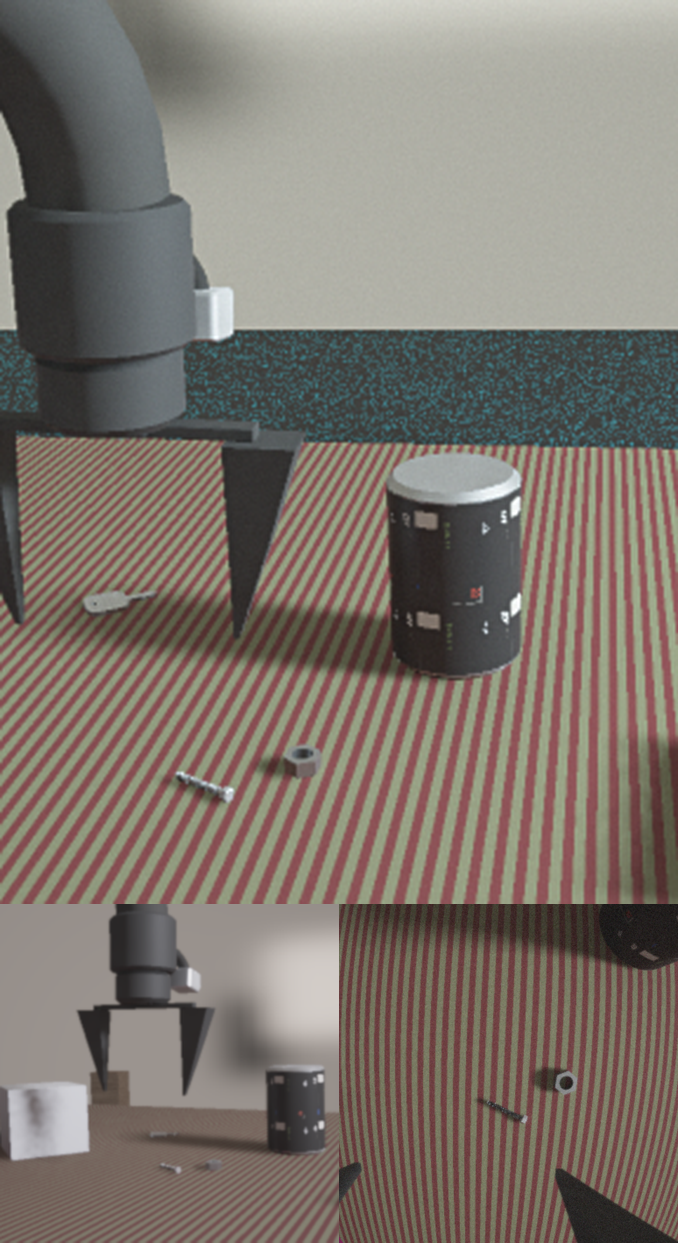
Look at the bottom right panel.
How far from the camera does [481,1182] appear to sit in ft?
0.72

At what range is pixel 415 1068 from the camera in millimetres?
206

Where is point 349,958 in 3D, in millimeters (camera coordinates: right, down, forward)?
(-135, -98, 191)

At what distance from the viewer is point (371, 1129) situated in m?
0.21

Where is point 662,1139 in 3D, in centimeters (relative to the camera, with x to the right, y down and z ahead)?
(14.2, 6.1, 21.9)

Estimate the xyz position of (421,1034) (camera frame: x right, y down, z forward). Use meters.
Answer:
(-0.067, -0.030, 0.202)

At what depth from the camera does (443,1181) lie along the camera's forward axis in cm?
22.1

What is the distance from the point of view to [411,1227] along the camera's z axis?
229 mm

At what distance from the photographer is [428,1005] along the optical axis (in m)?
0.20

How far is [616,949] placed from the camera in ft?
0.60

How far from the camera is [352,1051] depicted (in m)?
0.20

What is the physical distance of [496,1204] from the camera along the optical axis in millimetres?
225

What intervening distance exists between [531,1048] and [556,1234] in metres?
0.18
